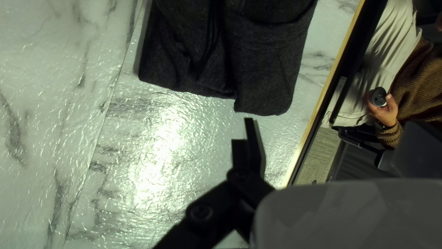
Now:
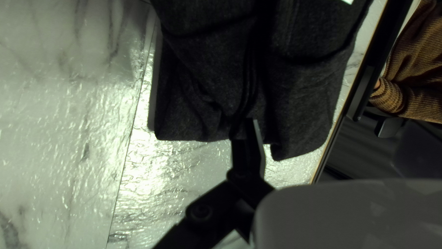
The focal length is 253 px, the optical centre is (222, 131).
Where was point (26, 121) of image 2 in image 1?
[42, 44]
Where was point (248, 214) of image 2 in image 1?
on the gripper
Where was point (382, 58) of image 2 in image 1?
[352, 66]
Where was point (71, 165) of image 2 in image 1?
[69, 88]
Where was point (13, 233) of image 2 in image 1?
[17, 132]
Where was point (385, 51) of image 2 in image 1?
[355, 59]
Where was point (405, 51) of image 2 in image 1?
[401, 86]
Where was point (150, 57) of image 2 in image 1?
[140, 18]
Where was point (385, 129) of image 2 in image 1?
[383, 160]
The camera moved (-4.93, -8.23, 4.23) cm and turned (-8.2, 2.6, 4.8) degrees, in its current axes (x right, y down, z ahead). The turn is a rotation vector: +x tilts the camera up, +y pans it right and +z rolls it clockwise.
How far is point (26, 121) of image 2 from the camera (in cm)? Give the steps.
In image 1: (42, 44)
Lens distortion: small
Without the rotation = (42, 44) rotated by (8.2, -2.6, -4.8) degrees = (4, 15)
Disparity in y = 15 - 121 = -106 px
Pixels from centre = 15 - 131 = -116 px
Depth = (focal length * move down - pixels from centre * move ahead) / disparity = (253 * (-8.23) - (-116) * 4.23) / (-106) = (-2082.19 - (-490.68)) / (-106) = -1591.51 / (-106) = 15.0 cm
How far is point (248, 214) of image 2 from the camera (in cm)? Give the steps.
In image 1: it moves with the camera, so can't triangulate
Depth ≈ 11.0 cm
